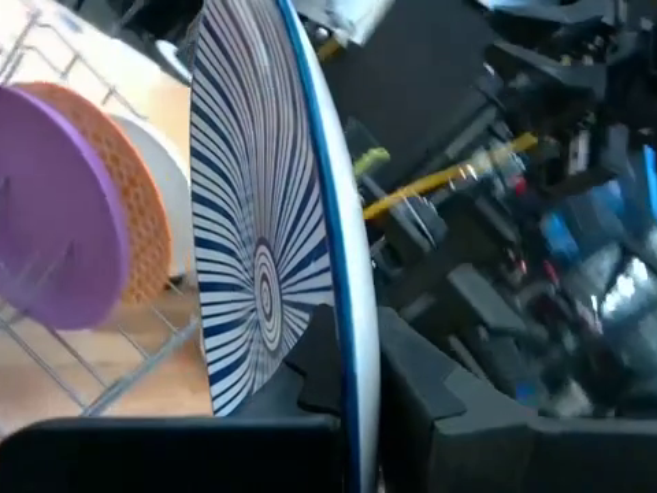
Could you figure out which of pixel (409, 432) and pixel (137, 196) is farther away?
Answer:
pixel (137, 196)
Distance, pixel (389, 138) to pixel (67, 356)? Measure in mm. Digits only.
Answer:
3103
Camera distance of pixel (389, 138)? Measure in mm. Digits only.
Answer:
3323
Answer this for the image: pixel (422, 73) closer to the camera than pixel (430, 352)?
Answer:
no
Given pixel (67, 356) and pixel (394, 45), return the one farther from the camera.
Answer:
pixel (394, 45)
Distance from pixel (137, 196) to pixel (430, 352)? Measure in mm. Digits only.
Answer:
314
